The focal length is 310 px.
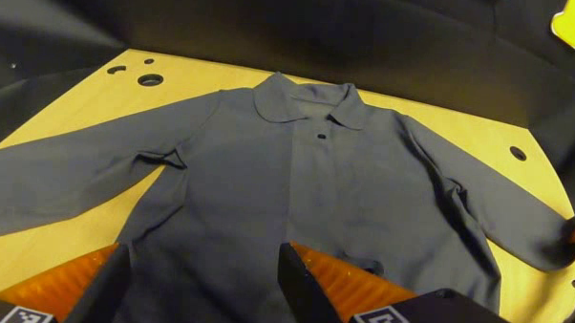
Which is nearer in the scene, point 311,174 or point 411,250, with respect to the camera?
point 411,250

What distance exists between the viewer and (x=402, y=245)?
333 mm

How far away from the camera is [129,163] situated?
1.157 ft

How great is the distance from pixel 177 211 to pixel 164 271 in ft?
0.268

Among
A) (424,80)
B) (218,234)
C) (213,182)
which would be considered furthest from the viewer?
(424,80)

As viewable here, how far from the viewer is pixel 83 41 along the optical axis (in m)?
0.562

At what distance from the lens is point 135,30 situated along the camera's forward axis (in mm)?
554

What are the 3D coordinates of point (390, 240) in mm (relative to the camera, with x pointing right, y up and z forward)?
(123, -105, 335)

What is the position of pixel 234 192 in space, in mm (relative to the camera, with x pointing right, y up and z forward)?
(-60, -41, 350)

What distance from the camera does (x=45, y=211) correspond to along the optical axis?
27.3cm

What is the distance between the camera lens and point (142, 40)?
1.915 ft

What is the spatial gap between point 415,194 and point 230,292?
0.861 ft

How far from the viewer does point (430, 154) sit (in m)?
0.441

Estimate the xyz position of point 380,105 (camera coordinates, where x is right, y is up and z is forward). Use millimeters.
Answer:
(192, 118, 592)

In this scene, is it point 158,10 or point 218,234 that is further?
point 158,10

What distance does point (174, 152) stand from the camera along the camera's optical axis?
386 mm

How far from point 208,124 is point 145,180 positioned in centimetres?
14.7

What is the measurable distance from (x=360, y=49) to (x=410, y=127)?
0.641 feet

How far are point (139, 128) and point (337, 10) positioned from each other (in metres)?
0.407

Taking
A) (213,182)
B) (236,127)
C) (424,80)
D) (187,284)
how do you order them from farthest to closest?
(424,80) → (236,127) → (213,182) → (187,284)

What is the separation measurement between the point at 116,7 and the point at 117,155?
40.9cm

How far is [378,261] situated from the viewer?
1.018 ft
